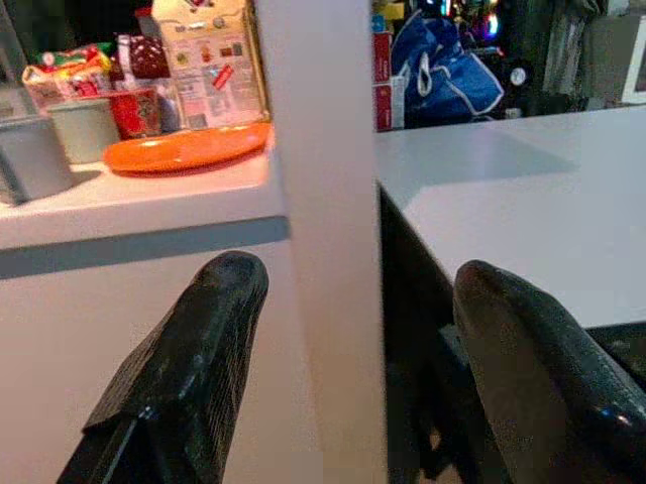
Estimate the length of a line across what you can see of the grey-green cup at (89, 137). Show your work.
Actual span ~ 8.0 cm
Endpoints: (76, 101), (97, 160)
Apparent span = sqrt((97 - 76)**2 + (160 - 101)**2) = 63 px
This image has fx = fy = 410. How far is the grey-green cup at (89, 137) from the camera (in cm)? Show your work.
Depth = focal length * actual span / apparent span = 410 * 8.0 / 63 = 52.1 cm
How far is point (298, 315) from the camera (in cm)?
47.3
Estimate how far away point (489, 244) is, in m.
0.40
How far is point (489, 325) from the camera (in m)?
0.09
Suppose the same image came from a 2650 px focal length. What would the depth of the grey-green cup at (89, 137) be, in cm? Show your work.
Depth = focal length * actual span / apparent span = 2650 * 8.0 / 63 = 336.5 cm
